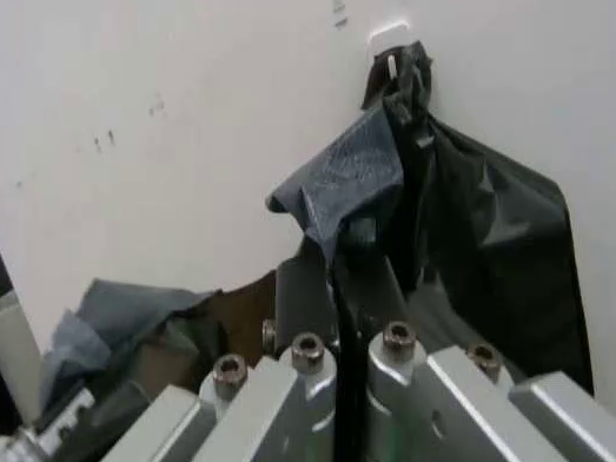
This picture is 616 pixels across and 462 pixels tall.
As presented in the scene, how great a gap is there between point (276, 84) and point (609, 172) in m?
0.39

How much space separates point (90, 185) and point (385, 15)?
48.9 centimetres

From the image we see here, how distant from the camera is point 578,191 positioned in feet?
1.47

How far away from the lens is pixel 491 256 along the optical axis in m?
0.42

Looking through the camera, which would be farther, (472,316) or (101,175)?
(101,175)

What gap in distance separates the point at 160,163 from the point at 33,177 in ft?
0.84

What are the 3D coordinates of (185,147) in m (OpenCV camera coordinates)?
(-0.180, -0.091, 0.550)

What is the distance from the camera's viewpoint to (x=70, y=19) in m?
0.54

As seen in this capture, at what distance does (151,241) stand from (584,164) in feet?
1.92

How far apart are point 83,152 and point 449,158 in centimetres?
54.2

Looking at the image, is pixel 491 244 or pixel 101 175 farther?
pixel 101 175

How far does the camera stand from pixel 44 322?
697mm

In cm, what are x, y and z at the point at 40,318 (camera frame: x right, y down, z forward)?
(-51.6, 12.7, 69.7)

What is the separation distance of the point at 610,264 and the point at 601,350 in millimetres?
84

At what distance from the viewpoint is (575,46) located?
16.52 inches

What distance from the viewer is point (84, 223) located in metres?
0.62

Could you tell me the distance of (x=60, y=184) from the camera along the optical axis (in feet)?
2.02

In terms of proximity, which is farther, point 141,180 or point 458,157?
point 141,180

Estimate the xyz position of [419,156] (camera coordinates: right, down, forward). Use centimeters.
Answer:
(12.3, -6.2, 43.6)

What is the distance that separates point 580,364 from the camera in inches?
16.53

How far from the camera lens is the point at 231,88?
1.689 feet
